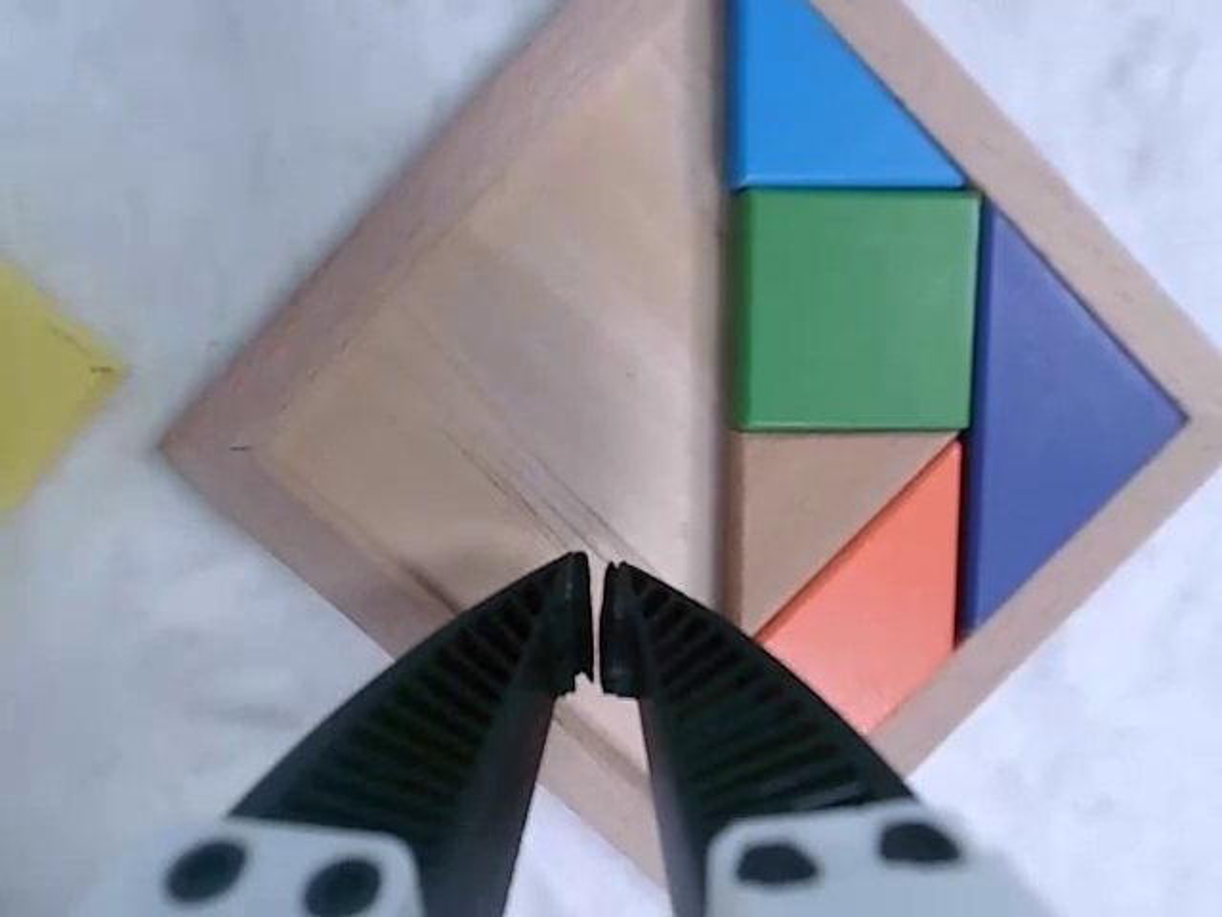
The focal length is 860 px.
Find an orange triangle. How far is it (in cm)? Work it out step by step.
Location: (871, 602)
Opposite edges: (856, 539), (953, 639)
Apparent size = √((953 − 856)² + (639 − 539)²) = 139 px
Actual size ≈ 2.3 cm
Depth = focal length × actual size ÷ apparent size = 860 × 2.3 ÷ 139 = 14.2 cm
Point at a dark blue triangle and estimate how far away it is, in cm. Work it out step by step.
Location: (1060, 411)
Opposite edges: (972, 420), (1175, 435)
Apparent size = √((1175 − 972)² + (435 − 420)²) = 204 px
Actual size ≈ 3.3 cm
Depth = focal length × actual size ÷ apparent size = 860 × 3.3 ÷ 204 = 13.9 cm
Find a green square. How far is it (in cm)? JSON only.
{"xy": [852, 306], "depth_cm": 12.7}
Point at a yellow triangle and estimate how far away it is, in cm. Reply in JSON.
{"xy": [41, 383], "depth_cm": 12.8}
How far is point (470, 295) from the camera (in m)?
0.130
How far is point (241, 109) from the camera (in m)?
0.127
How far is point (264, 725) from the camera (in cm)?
13.8
